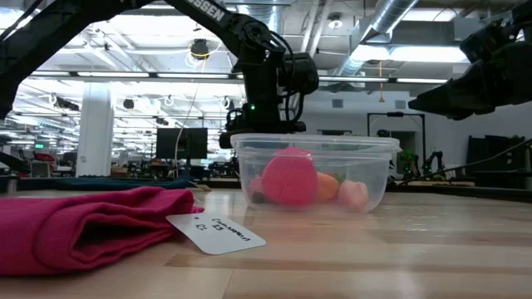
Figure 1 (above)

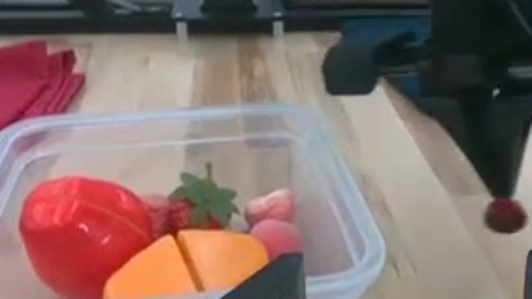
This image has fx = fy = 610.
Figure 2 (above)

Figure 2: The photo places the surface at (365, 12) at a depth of 29.3 inches.
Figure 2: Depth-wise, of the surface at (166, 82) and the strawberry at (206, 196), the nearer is the strawberry at (206, 196).
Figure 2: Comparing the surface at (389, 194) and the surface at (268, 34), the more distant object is the surface at (268, 34).
